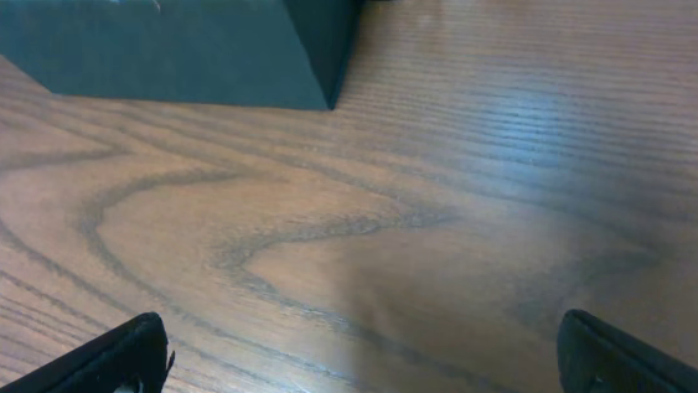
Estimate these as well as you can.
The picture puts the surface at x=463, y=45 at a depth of 8.9in.
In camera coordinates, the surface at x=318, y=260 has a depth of 7.5in.
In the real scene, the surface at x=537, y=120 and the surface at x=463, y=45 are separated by 2.5in, point to point.
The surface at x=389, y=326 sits 6.7in from the camera.
